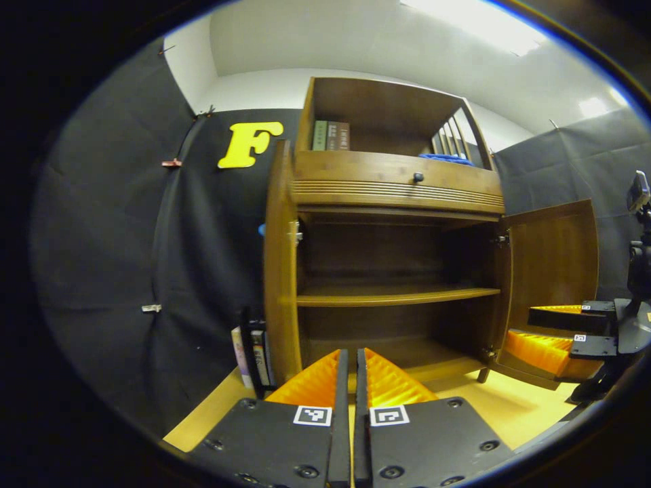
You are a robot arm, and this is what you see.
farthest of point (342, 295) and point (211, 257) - point (211, 257)
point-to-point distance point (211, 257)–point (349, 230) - 590 mm
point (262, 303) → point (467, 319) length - 804 mm
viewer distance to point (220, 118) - 899 mm
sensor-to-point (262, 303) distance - 869 mm
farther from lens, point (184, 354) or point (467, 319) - point (184, 354)
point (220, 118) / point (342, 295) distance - 1184 mm
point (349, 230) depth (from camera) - 794 mm
